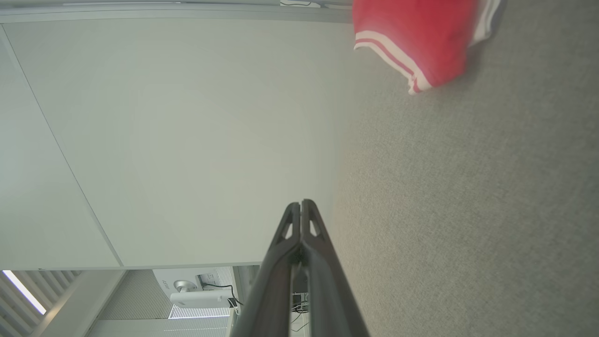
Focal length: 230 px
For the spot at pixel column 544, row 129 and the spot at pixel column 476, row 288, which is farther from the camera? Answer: spot at pixel column 476, row 288
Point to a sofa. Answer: No sofa in view.
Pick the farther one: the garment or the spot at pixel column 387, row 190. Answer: spot at pixel column 387, row 190
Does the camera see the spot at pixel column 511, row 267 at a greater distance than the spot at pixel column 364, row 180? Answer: Nope.
